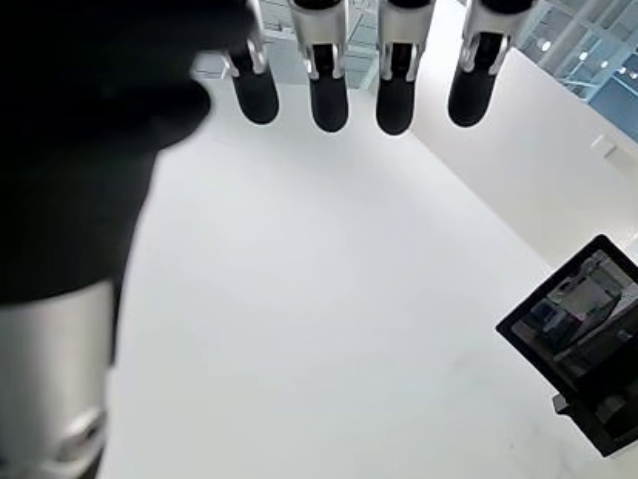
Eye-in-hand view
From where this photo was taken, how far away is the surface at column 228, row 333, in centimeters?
approx. 106.1 cm
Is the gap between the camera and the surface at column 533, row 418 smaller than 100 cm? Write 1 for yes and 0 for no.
0
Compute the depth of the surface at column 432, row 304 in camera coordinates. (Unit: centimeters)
approx. 150.1 cm
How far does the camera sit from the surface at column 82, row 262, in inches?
approx. 2.5 in
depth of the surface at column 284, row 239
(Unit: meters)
approx. 1.337 m
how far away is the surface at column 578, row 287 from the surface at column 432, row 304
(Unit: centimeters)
approx. 45.4 cm
